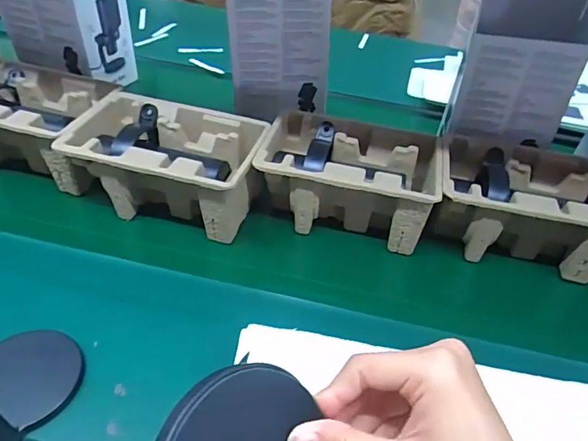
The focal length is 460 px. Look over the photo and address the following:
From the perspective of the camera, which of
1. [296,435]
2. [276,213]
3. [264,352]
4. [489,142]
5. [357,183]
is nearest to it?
[296,435]

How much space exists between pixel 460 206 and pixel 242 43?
1.286 feet

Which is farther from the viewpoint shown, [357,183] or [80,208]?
[80,208]

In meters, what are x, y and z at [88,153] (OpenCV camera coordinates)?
(-0.238, -0.078, 0.547)

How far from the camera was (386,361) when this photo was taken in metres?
0.218

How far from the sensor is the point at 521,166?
57.7cm

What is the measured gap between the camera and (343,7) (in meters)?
1.764

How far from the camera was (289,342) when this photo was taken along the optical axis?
1.442ft

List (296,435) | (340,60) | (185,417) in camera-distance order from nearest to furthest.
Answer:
(185,417), (296,435), (340,60)

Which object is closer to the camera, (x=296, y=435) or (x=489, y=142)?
(x=296, y=435)

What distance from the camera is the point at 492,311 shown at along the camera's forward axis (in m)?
0.601

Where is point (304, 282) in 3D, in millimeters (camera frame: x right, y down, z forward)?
(16, 85, 626)

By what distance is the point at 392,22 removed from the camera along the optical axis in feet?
5.533

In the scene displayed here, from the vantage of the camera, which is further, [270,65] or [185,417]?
[270,65]

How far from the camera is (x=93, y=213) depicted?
63.9 centimetres

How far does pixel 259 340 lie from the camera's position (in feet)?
1.432

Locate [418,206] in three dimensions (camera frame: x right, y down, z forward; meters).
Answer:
(0.146, -0.016, 0.524)

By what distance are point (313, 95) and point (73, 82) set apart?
1.180ft

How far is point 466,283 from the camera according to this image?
0.598 m

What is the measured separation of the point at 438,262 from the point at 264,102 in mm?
380

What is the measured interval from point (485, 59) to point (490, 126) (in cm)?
9.7

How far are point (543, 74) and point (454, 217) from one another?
0.224m

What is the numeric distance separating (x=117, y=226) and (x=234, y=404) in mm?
463
